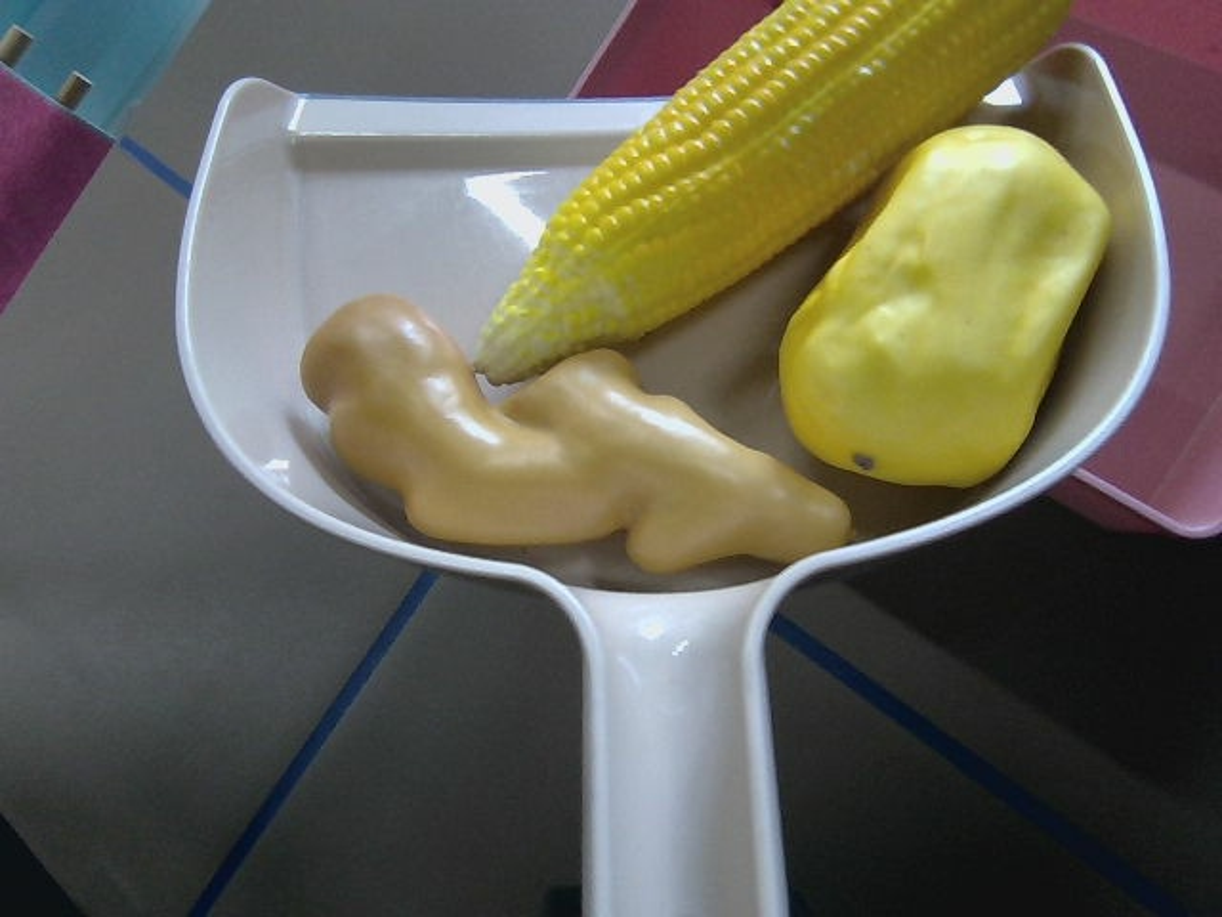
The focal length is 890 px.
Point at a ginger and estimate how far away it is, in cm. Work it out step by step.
Position in the image: (583, 457)
Opposite edges: (306, 389), (848, 525)
Size in pixels = √((848 − 306)² + (525 − 389)²) = 559 px
Physical size ≈ 12.3 cm
Distance = focal length × physical size / size in pixels = 890 × 12.3 / 559 = 19.6 cm
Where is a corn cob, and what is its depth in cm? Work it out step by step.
Position in the image: (821, 96)
Opposite edges: (694, 79), (807, 228)
Size in pixels = √((807 − 694)² + (228 − 79)²) = 187 px
Physical size ≈ 4.3 cm
Distance = focal length × physical size / size in pixels = 890 × 4.3 / 187 = 20.5 cm
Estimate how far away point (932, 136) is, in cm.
19.9
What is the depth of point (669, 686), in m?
0.137
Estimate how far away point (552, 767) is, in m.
0.468
